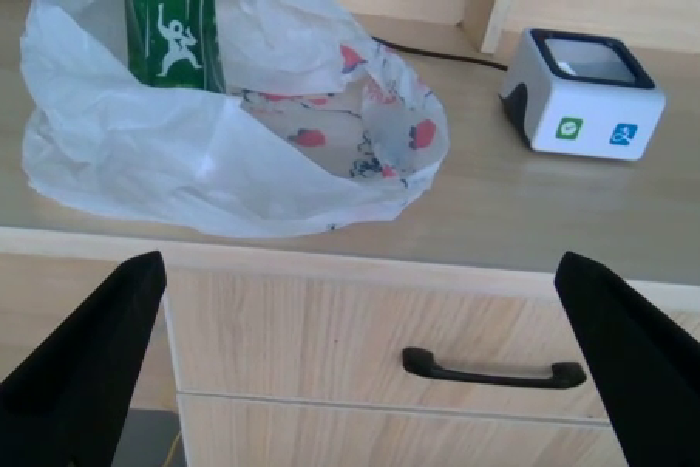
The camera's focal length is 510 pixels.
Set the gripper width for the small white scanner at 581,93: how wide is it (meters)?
0.13 m.
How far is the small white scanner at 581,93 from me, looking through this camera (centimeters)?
38 cm.
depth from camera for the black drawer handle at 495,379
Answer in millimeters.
336 mm.
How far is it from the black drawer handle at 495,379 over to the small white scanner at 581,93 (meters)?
0.22 m.
